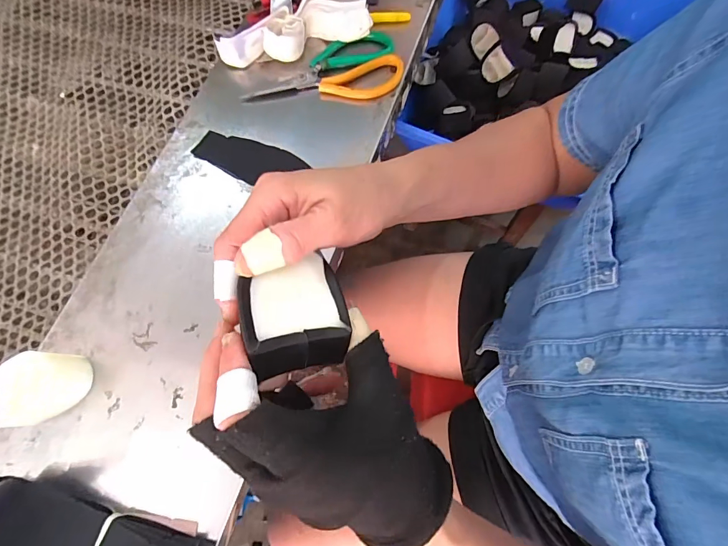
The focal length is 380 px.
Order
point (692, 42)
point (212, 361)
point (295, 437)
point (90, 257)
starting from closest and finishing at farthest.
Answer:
1. point (295, 437)
2. point (212, 361)
3. point (692, 42)
4. point (90, 257)

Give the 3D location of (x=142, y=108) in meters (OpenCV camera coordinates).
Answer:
(-0.285, -0.212, 0.492)

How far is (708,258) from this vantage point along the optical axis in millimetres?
188

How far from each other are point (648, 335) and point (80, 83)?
668 mm

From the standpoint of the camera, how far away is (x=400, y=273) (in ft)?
1.691

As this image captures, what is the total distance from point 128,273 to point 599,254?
0.409 m

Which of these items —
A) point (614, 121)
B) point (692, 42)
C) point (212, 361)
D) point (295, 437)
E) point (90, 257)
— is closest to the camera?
point (295, 437)

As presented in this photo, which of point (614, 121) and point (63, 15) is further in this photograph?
point (63, 15)

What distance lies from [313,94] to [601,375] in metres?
0.421

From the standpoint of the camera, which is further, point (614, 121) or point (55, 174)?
point (55, 174)

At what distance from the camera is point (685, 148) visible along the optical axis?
19.8 cm

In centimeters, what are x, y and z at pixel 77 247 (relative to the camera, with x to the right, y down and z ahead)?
(-31.7, -2.8, 42.4)

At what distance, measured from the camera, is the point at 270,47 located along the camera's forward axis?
462 mm

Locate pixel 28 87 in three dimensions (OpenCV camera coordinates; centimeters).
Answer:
(-44.6, -24.6, 50.8)

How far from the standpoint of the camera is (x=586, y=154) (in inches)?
11.62

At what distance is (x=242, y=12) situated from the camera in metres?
0.536

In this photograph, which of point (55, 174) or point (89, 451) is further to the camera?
point (55, 174)

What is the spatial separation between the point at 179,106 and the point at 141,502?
0.433 metres

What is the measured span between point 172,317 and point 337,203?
24.9cm

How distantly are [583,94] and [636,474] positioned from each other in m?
0.256

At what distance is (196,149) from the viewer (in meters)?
0.434

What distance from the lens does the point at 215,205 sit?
413 mm

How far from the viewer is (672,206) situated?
19.9cm
